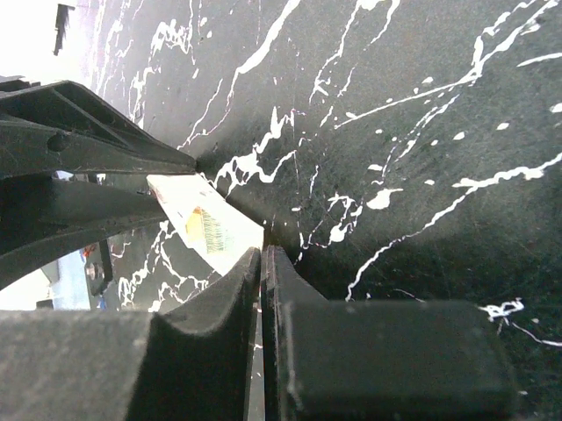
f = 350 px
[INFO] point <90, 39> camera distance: 39.2 centimetres
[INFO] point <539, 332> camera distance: 8.2 centimetres
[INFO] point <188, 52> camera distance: 21.1 centimetres
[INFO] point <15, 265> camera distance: 14.8 centimetres
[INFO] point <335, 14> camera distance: 12.5 centimetres
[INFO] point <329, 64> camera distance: 12.8 centimetres
